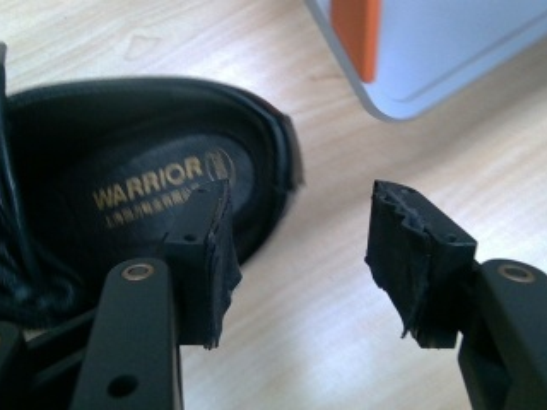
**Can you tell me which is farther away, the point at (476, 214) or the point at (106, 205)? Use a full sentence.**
As for the point at (476, 214) and the point at (106, 205), the farther away is the point at (476, 214).

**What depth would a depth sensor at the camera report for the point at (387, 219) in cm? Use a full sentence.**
In this image, the depth of the point at (387, 219) is roughly 10.0 centimetres.

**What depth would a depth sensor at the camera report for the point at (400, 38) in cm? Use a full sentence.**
In camera coordinates, the point at (400, 38) has a depth of 21.1 centimetres.

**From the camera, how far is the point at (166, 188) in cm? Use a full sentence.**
Measured from the camera, the point at (166, 188) is 18.9 centimetres away.

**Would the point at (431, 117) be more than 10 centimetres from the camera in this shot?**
yes

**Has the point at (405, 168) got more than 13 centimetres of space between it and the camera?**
yes

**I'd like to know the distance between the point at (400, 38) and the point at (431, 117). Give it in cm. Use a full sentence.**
The straight-line distance between the point at (400, 38) and the point at (431, 117) is 5.0 centimetres.

